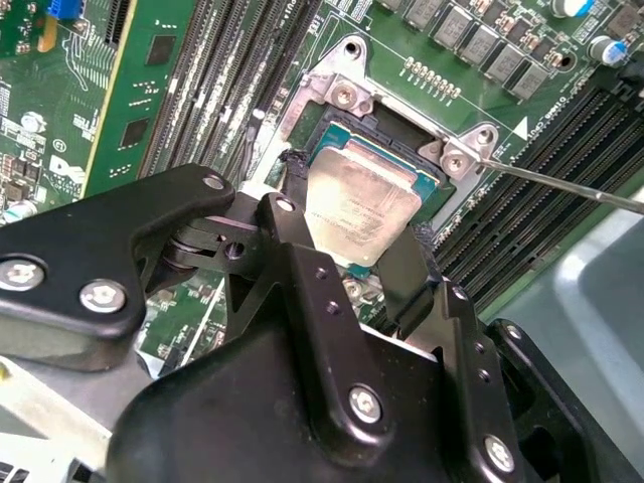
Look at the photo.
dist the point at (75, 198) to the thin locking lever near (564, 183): 18.2 cm
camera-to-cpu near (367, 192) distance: 14.4 cm
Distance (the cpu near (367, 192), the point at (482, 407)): 8.5 cm
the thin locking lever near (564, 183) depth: 10.5 cm
